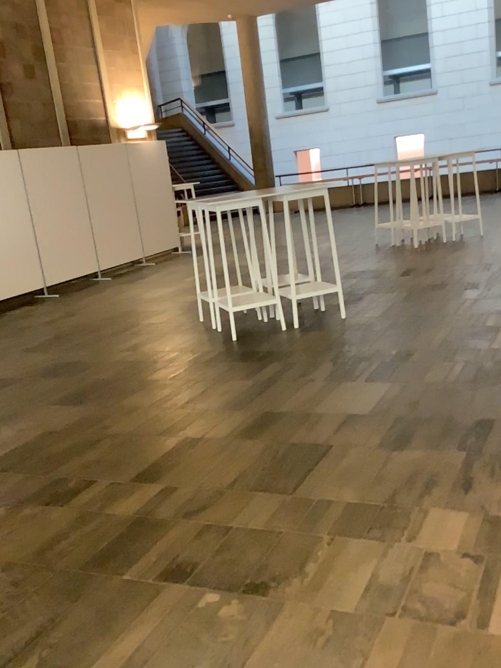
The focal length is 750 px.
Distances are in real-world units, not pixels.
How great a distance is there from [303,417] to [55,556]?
1713 mm

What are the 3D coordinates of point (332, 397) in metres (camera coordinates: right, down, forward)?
(0.50, 0.39, 4.59)

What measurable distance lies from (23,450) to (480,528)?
2.60 meters

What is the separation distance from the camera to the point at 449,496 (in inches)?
124

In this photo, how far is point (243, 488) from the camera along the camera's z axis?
346 centimetres

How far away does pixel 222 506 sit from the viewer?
331cm

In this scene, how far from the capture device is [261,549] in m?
2.91

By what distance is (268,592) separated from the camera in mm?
2618

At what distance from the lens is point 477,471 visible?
3.35 meters

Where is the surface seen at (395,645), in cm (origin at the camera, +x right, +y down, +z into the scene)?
(44, 94, 226)

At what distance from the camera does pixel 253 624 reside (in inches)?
96.3

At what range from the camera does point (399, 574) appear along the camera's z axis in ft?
8.61

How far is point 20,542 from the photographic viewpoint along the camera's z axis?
3.19 meters

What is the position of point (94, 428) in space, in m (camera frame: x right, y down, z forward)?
(-0.93, 0.57, 4.49)
